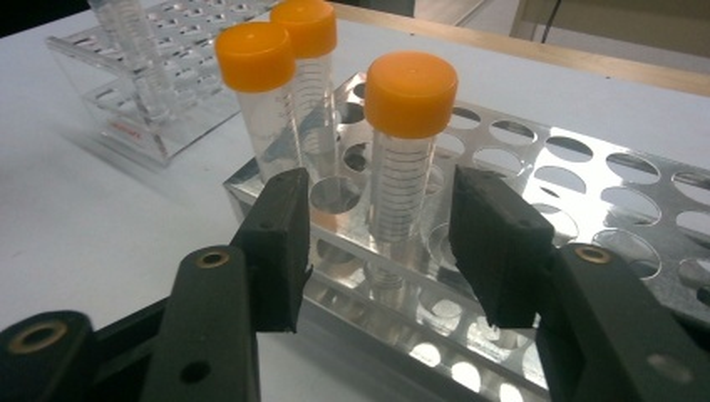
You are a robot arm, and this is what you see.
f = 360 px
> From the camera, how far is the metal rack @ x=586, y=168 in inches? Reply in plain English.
Estimated at 5.5 inches.
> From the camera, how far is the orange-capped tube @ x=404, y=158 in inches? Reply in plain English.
Estimated at 3.5 inches.
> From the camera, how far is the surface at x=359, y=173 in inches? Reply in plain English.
Estimated at 5.5 inches.
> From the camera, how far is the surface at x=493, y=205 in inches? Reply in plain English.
Estimated at 3.2 inches.
